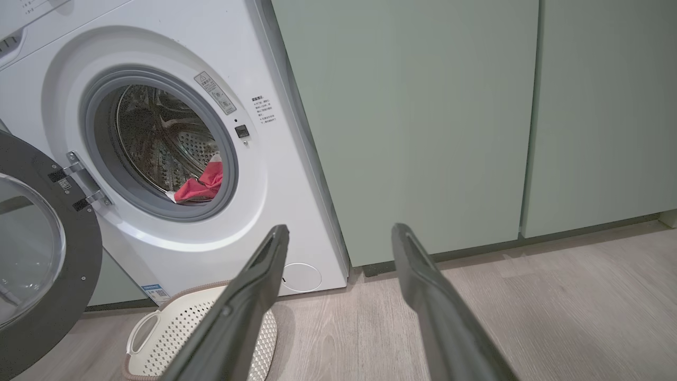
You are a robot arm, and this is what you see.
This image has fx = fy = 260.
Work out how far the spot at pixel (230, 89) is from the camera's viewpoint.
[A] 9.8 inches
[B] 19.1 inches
B
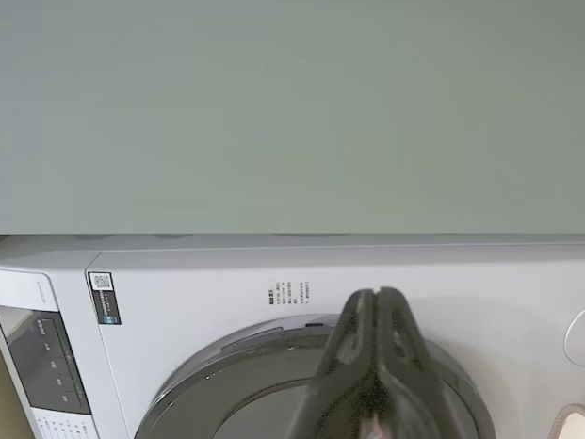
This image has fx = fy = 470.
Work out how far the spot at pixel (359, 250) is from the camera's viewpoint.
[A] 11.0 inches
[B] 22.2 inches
B
